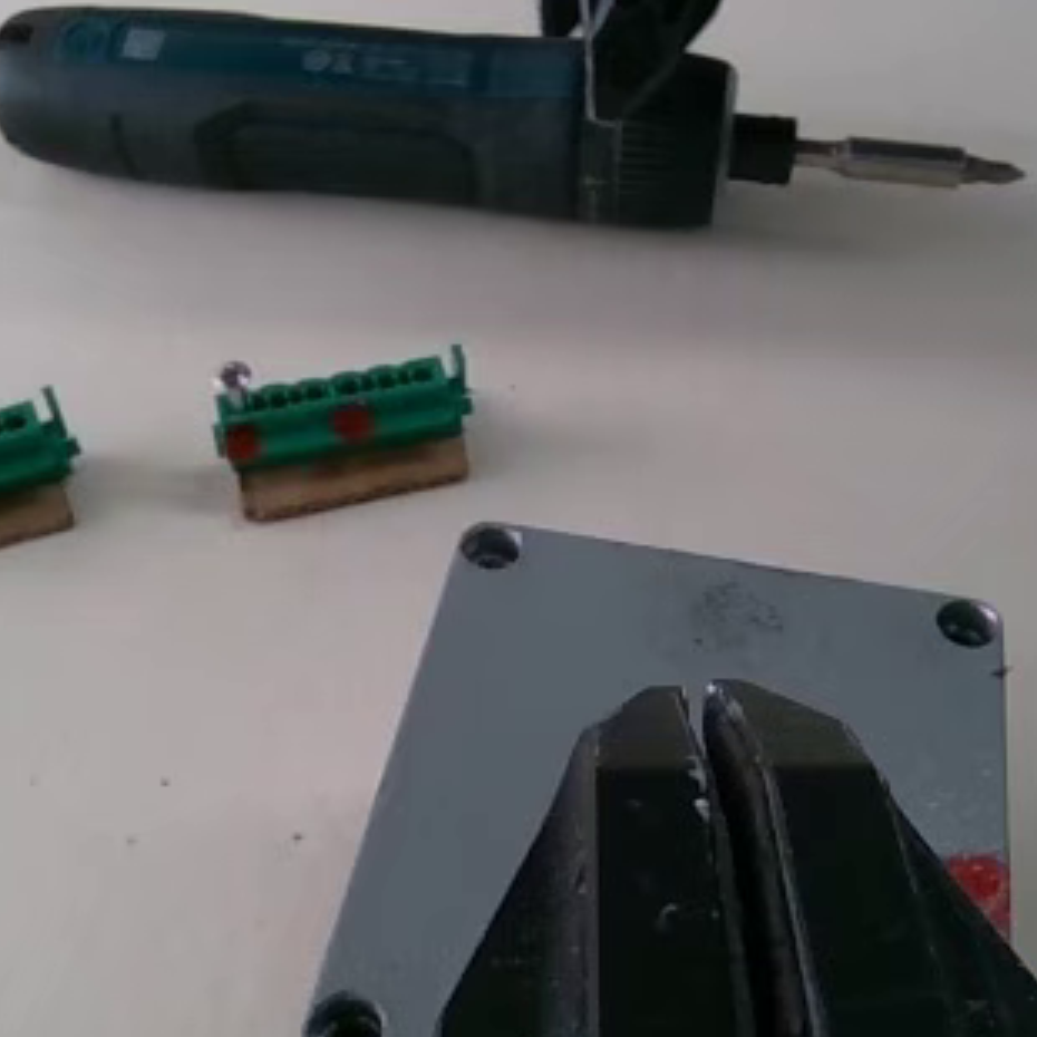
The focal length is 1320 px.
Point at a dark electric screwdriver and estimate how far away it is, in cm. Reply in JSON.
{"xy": [185, 98], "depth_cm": 29.1}
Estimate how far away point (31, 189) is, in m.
0.312
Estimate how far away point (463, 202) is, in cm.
30.5
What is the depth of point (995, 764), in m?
0.154
